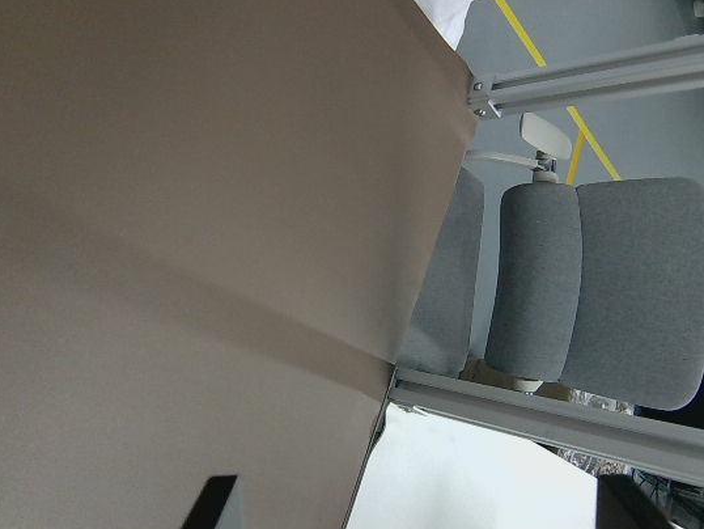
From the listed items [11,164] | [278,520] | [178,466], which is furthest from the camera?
[278,520]

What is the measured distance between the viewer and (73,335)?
335mm

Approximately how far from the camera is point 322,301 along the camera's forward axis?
48.6cm

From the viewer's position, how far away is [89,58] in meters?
0.35

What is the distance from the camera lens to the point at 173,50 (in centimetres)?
38.7

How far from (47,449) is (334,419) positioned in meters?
0.23

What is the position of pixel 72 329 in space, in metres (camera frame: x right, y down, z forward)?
(-0.152, 0.035, 0.335)

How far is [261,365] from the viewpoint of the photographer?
1.436 feet

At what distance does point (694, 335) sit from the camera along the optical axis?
0.95 meters

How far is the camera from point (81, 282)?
0.34 m

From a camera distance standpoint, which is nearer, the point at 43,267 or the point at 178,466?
the point at 43,267

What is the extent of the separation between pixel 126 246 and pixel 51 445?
0.378 ft

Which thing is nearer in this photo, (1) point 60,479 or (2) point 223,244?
(1) point 60,479

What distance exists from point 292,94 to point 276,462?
0.899 ft

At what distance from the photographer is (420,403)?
527mm

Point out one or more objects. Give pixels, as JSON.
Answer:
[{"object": "grey chair", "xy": [605, 282]}]

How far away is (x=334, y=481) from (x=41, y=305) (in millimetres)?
281

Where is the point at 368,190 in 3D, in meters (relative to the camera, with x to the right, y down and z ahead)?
(0.014, -0.063, 0.517)
